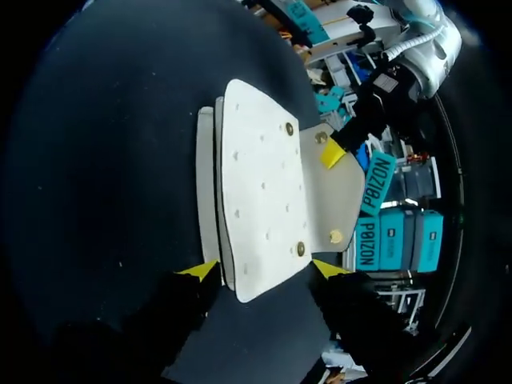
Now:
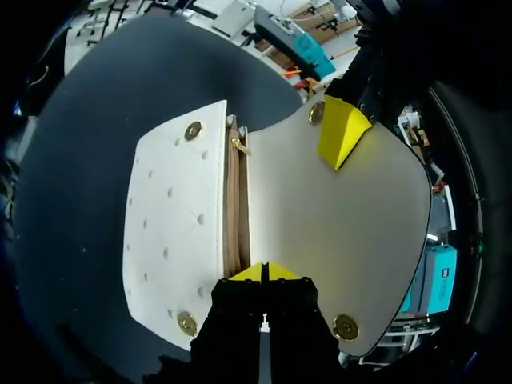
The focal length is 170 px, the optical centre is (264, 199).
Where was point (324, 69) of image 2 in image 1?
[317, 36]
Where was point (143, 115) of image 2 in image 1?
[172, 71]
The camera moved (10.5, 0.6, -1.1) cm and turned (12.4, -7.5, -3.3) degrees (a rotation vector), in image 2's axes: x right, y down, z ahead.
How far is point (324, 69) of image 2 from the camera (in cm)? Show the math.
Match in image 1: (317, 36)
Lens distortion: too large to triangulate
Depth by eye ≈ 97.8 cm
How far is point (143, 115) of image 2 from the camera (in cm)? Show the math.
Match in image 1: (172, 71)
Lens distortion: too large to triangulate
Depth by eye ≈ 18.4 cm
